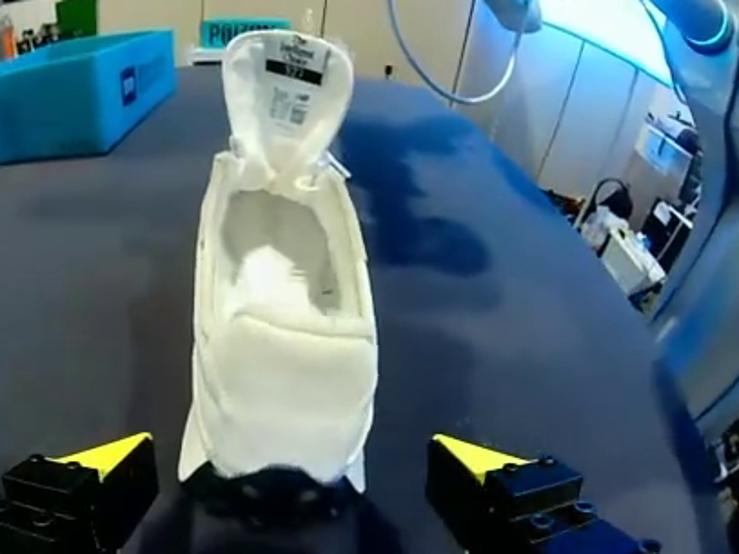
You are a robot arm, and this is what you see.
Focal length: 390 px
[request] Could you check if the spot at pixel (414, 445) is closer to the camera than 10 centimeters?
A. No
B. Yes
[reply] A. No
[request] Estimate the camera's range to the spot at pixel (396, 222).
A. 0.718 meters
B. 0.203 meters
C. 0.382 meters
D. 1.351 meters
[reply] C. 0.382 meters
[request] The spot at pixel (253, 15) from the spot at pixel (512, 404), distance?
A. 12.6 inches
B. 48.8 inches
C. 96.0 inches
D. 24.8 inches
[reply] C. 96.0 inches
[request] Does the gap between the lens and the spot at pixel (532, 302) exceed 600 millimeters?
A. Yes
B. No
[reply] B. No
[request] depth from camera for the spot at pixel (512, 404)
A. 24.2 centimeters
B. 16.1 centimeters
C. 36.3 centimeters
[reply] A. 24.2 centimeters
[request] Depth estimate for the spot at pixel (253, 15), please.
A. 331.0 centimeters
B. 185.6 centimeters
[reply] B. 185.6 centimeters
